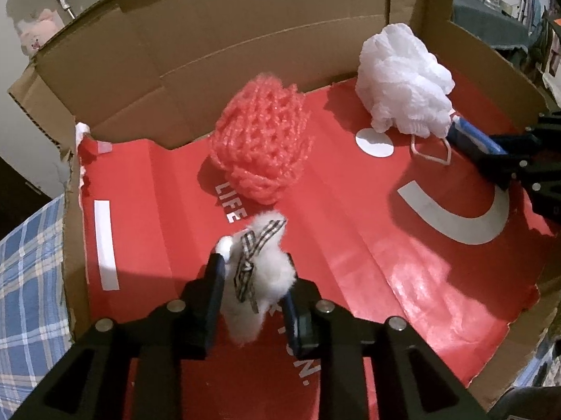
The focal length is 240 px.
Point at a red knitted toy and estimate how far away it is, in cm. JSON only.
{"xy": [259, 141], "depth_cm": 12.8}
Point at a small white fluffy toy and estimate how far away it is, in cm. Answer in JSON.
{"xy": [404, 87], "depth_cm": 12.6}
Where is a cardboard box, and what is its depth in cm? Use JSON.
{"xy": [181, 37], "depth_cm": 12.9}
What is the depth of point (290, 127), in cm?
13.7
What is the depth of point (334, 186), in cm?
15.6
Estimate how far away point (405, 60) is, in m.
0.124
